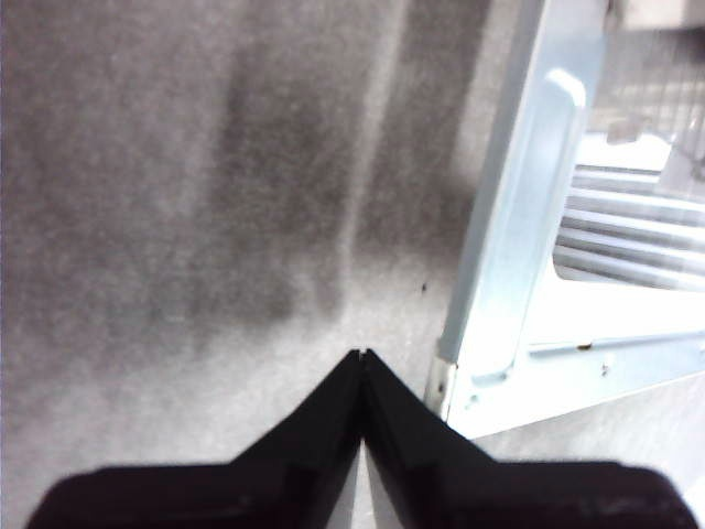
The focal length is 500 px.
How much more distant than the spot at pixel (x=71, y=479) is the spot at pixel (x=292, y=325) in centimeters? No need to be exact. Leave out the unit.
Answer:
8
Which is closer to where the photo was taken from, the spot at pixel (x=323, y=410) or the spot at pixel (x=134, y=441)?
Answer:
spot at pixel (x=323, y=410)
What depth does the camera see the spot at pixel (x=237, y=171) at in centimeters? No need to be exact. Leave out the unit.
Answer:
12
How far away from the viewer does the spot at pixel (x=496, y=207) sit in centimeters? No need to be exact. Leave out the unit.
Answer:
11
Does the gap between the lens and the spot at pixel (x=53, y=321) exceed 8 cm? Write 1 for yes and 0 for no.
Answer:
1
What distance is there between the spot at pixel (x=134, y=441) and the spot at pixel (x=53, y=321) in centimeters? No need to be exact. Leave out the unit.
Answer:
4
